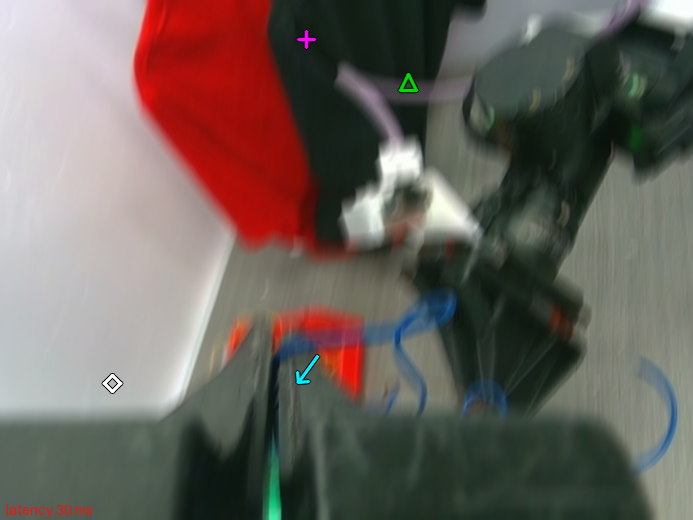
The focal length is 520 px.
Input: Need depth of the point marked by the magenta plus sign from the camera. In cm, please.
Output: Around 44.1cm
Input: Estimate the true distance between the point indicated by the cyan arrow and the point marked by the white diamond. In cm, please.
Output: Around 72.6cm
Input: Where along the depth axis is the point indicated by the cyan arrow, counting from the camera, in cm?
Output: Around 9.6cm
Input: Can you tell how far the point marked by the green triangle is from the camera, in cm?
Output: Around 68.6cm
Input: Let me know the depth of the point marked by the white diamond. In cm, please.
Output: Around 72.1cm
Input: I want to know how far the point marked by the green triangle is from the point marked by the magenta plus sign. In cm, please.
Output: Around 27.3cm
